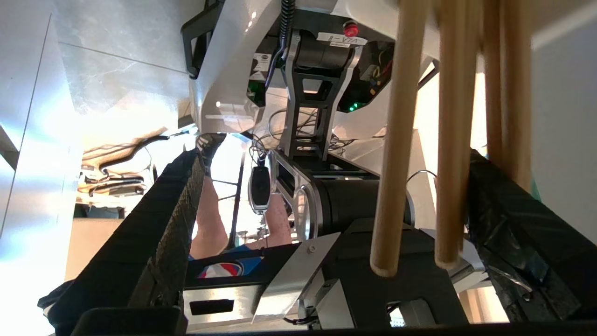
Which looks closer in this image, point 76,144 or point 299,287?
point 299,287

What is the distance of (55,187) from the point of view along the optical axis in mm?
830

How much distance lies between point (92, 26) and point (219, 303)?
791 mm

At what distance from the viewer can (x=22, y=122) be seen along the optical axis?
1.714 ft

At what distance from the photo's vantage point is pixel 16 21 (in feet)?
1.57

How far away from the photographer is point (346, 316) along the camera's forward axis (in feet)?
1.20

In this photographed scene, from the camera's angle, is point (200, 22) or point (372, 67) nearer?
point (200, 22)

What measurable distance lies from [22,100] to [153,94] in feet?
1.85

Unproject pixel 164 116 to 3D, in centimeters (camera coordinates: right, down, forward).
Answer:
(-53.3, -22.2, 120.0)

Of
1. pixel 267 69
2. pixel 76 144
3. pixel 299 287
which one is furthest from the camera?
pixel 76 144

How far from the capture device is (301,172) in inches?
21.78

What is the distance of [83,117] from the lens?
1.18 meters

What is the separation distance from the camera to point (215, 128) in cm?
84.0

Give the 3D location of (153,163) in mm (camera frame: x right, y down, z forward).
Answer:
(-761, -50, 1583)

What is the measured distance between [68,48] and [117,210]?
5.730 feet

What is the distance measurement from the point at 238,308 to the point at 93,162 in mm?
1534

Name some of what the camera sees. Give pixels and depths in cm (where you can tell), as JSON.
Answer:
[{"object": "red button", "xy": [351, 30], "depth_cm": 52.4}, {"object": "chopsticks", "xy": [396, 139]}]

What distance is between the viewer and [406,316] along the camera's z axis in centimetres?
39.4
